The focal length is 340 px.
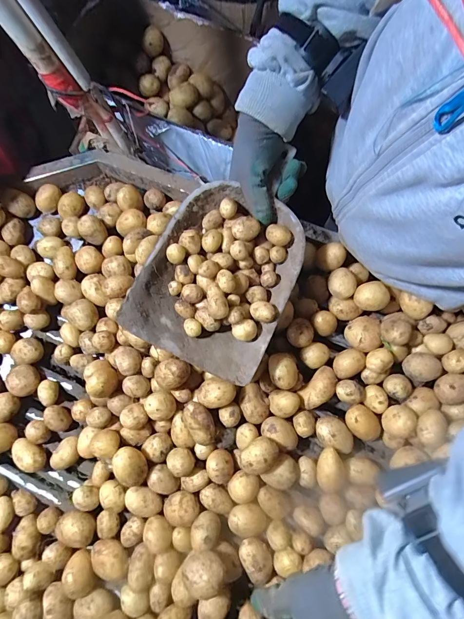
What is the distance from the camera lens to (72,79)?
472 millimetres

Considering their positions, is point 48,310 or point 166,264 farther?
point 48,310

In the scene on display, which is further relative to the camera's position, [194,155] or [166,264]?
[194,155]

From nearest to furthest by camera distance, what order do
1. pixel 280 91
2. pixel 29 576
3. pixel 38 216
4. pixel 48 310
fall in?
1. pixel 280 91
2. pixel 29 576
3. pixel 48 310
4. pixel 38 216

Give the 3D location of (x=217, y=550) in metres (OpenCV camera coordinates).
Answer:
(-0.020, 0.325, 0.459)

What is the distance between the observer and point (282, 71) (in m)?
0.395

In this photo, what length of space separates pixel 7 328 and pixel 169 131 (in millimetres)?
434

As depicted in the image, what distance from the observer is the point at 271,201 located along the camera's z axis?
1.521ft

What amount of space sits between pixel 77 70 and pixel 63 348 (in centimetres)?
39.8

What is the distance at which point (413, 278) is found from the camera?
1.320ft

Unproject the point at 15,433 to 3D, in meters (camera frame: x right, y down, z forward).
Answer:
(-0.336, 0.192, 0.528)

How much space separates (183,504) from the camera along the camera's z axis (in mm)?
471

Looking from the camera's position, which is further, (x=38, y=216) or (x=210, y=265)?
(x=38, y=216)

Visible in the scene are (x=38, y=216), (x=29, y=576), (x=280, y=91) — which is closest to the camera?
(x=280, y=91)

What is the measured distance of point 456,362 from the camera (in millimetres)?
451

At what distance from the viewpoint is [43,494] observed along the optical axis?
51.7 centimetres

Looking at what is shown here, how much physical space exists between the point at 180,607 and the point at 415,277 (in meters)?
0.517

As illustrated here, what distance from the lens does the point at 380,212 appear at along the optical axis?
13.11 inches

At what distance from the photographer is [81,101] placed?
498mm

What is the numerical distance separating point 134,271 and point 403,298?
16.70 inches

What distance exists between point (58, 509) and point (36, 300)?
319mm

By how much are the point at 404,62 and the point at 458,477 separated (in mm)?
337

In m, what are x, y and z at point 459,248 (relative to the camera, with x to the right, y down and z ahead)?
(0.188, -0.051, 0.282)
